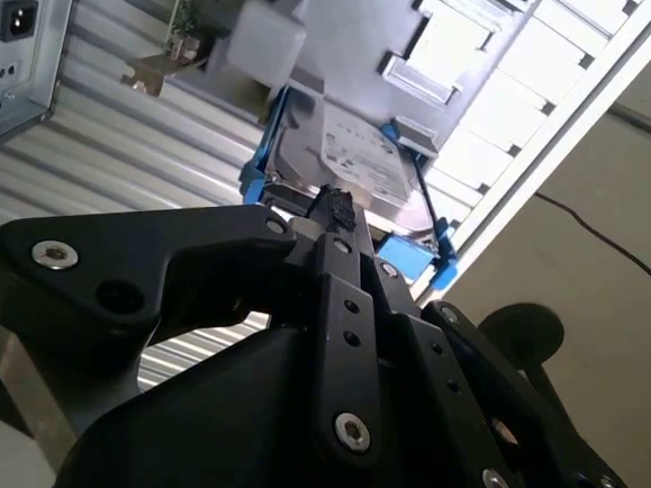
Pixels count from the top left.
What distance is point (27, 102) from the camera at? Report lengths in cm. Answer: 32.0 centimeters.
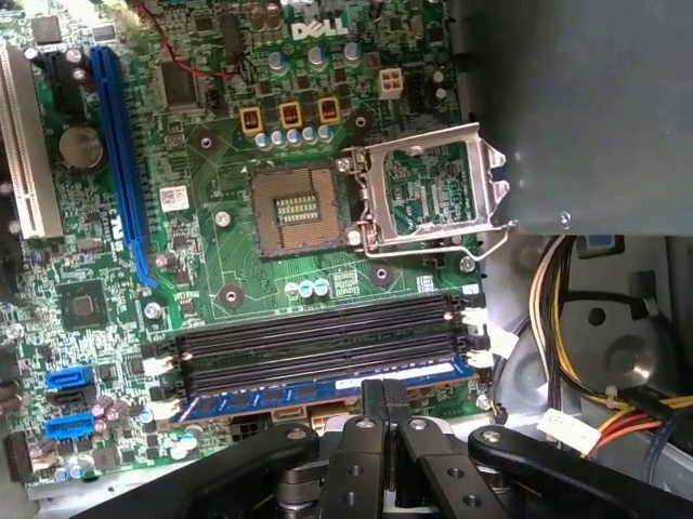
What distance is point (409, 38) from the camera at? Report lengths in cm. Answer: 20.5 centimeters.
